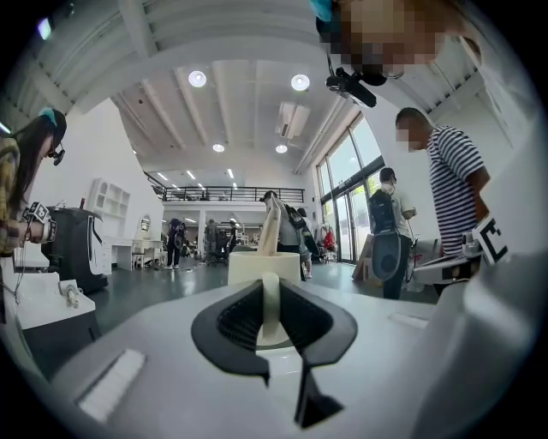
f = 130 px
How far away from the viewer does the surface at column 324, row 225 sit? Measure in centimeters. 465 cm
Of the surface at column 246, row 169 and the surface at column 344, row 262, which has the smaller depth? the surface at column 344, row 262
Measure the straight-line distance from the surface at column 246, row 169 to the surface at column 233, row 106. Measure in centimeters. 328 cm
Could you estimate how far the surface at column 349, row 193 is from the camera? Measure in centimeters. 399 cm
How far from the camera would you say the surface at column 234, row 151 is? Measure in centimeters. 689 cm
